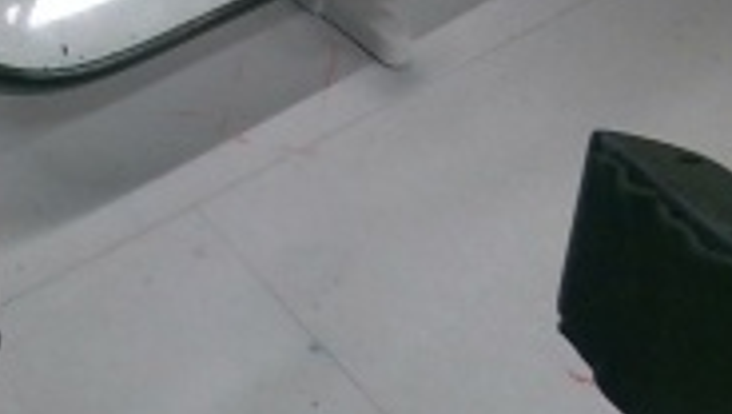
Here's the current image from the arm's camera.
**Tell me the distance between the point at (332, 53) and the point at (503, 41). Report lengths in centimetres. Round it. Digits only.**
5

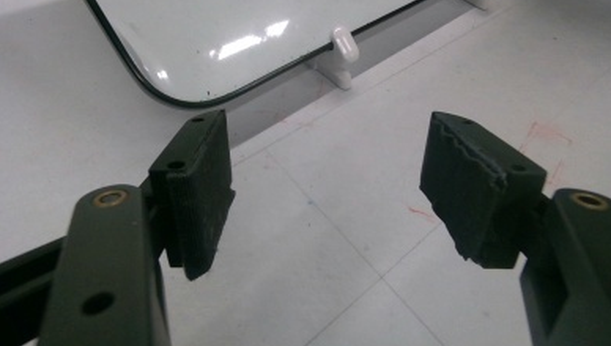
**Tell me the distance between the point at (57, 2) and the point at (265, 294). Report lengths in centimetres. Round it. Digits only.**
28

